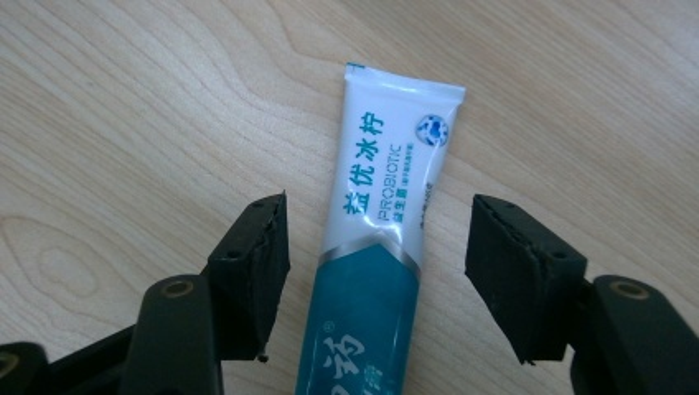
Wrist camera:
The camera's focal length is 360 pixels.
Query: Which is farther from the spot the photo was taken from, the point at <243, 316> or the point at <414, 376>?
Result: point at <414, 376>
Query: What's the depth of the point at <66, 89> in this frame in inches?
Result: 5.5
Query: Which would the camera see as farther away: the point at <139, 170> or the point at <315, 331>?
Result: point at <139, 170>
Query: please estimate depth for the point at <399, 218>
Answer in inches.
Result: 4.8
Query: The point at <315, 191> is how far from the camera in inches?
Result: 5.5
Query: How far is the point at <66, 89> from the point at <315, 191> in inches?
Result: 4.2
